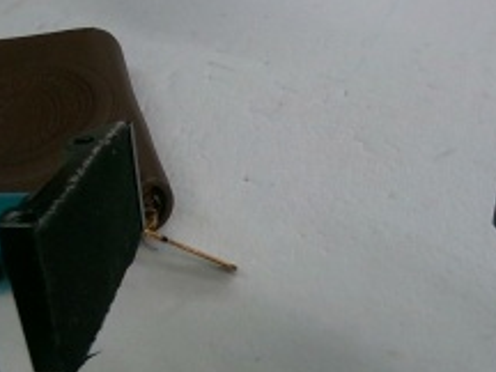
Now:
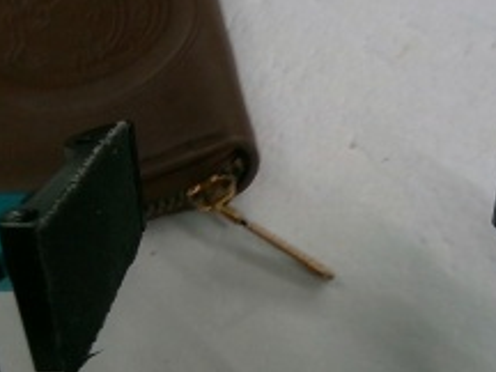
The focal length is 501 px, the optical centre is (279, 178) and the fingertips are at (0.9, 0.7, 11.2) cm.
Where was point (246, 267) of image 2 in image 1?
[174, 275]
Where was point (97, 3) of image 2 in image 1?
[39, 103]
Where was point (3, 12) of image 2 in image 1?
out of view
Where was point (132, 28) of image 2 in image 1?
[67, 116]
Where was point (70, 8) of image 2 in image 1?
[18, 109]
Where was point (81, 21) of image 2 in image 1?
[28, 117]
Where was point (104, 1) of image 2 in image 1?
[44, 100]
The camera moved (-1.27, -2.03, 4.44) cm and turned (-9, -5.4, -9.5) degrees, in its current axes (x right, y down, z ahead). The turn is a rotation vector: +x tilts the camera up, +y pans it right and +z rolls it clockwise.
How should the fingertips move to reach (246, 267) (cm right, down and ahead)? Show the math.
Match in image 1: (174, 275)
Lens distortion: small
With the camera's turn undone = (174, 275) rotated by (9, 5.4, 9.5) degrees = (216, 180)
Disparity in y = 180 - 267 = -87 px
Pixels from centre = 180 - 178 = 2 px
Depth = (focal length · move down - pixels from centre · move ahead) / disparity = (501 · (-2.03) - 2 · 4.44) / (-87) = (-1017.03 - 8.88) / (-87) = -1025.91 / (-87) = 11.8 cm
Right of the camera = (x - centre x) · depth / focal length = (246 - 279) · 11.8 / 501 = -0.8 cm
Down from the camera = (y - centre y) · depth / focal length = (267 - 178) · 11.8 / 501 = 2.1 cm
From the fingertips = (right, down, depth) - fingertips = (-0.8, 2.1, 11.8) - (0.9, 0.7, 11.2) = (-1.7, 1.4, 0.6) cm
Is that point where the fingertips would close? maybe
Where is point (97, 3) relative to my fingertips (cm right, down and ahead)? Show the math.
Match in image 1: (39, 103)
Lens distortion: small
With the camera's turn undone = (39, 103) rotated by (9, 5.4, 9.5) degrees = (108, -11)
Disparity in y = -11 - 3 = -14 px
Pixels from centre = -11 - 178 = -189 px
Depth = (focal length · move down - pixels from centre · move ahead) / disparity = (501 · (-2.03) - (-189) · 4.44) / (-14) = (-1017.03 - (-839.16)) / (-14) = -177.87 / (-14) = 12.7 cm
Right of the camera = (x - centre x) · depth / focal length = (97 - 279) · 12.7 / 501 = -4.6 cm
Down from the camera = (y - centre y) · depth / focal length = (3 - 178) · 12.7 / 501 = -4.4 cm
From the fingertips = (right, down, depth) - fingertips = (-4.6, -4.4, 12.7) - (0.9, 0.7, 11.2) = (-5.5, -5.1, 1.5) cm
Is that point where the fingertips would close? no
